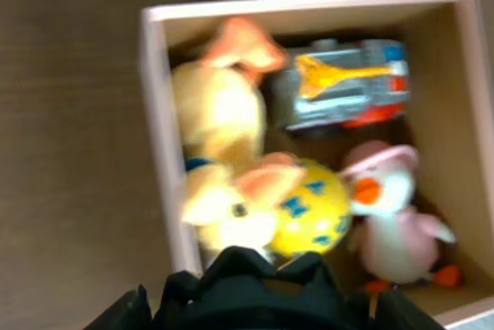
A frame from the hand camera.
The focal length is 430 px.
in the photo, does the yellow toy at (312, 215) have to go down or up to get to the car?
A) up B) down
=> A
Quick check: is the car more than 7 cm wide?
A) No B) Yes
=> A
